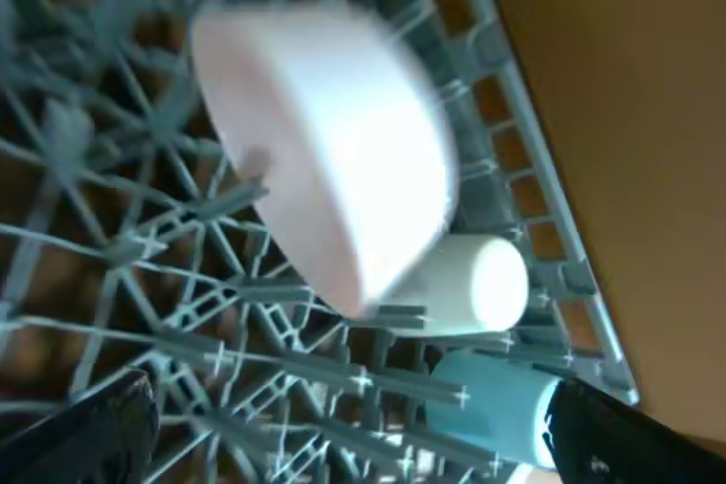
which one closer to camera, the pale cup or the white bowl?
the white bowl
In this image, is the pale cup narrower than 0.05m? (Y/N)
N
